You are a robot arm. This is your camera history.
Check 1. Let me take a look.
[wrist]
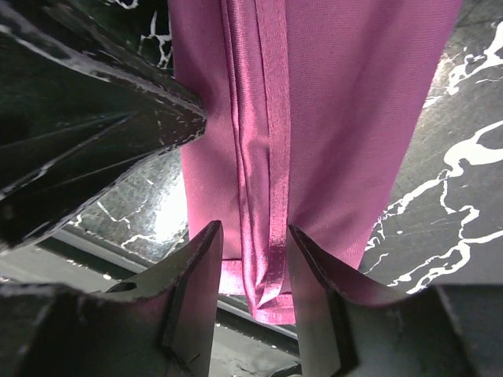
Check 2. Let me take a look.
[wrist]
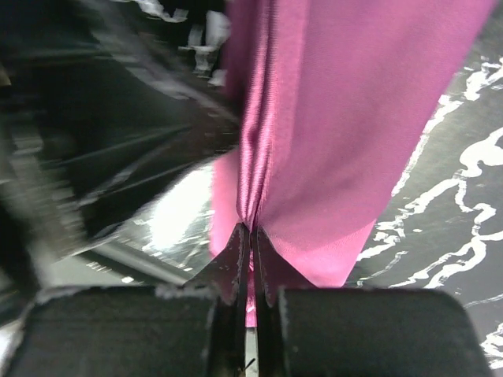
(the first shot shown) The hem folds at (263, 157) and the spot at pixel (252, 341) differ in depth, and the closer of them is the hem folds at (263, 157).
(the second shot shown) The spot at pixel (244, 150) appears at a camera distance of 0.128 meters.
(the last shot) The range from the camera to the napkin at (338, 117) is 0.124 meters.
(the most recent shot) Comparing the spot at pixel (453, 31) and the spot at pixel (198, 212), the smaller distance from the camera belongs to the spot at pixel (453, 31).
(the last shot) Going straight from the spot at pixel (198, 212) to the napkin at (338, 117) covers 0.103 meters.
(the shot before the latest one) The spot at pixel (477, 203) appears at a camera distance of 0.147 meters.
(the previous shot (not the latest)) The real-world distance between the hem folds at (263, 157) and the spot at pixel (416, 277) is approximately 0.133 meters.
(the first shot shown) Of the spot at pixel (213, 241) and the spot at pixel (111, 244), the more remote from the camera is the spot at pixel (111, 244).
